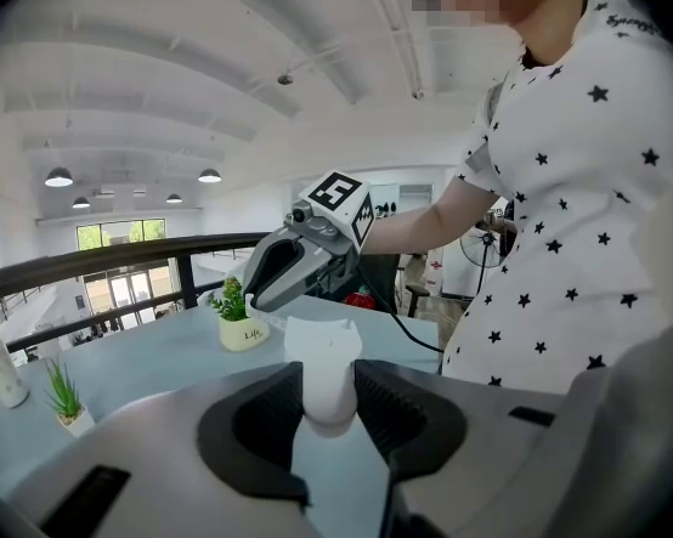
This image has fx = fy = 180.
Determine the distance from the white tape measure at [324, 358] to the spot at pixel [390, 282]. Round it. Tell me briefly.
approx 132 cm

Please tell me the depth of the white tape measure at [324, 358] as seen from the camera. Round it. Tell me briefly.
The white tape measure at [324, 358] sits about 10 cm away.

I'm wondering how far the spot at pixel [372, 403] is from the spot at pixel [293, 419]. Round it. Tell me briefly.
Looks like 4 cm.

Give me the range from the camera to the spot at pixel [390, 282]. Round it. Tell me briefly.
Roughly 135 cm.

